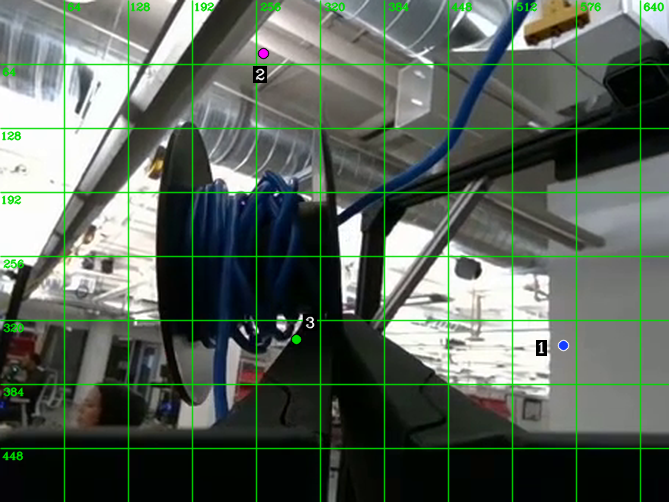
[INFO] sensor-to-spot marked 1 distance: 11.5 feet.
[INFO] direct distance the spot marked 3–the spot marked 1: 12.6 feet.
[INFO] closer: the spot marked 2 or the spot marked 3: The spot marked 3.
